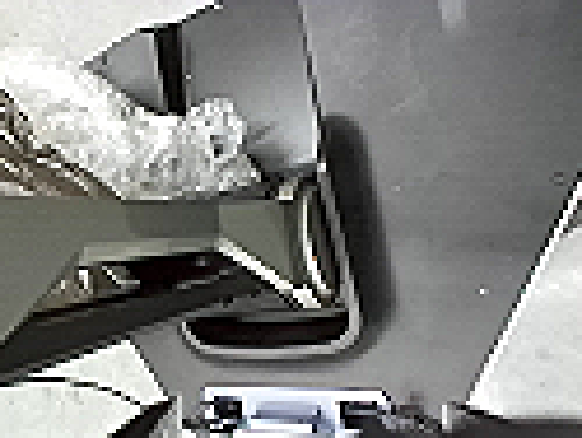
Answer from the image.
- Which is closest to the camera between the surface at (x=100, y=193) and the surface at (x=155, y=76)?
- The surface at (x=100, y=193)
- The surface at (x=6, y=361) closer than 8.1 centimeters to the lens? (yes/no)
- No
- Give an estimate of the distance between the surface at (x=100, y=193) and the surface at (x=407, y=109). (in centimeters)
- 27.3 centimeters
